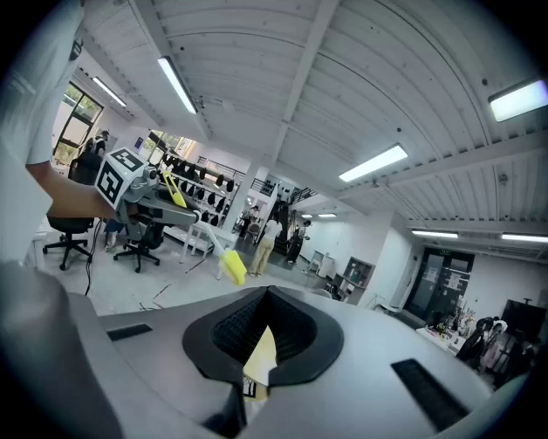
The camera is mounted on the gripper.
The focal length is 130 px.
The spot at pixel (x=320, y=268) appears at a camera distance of 4.28m.
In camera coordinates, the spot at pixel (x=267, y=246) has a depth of 2.96m.
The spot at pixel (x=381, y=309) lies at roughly 2.51m from the camera.
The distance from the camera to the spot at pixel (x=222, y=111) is 2.15m.
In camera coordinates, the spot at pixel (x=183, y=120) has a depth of 2.63m.
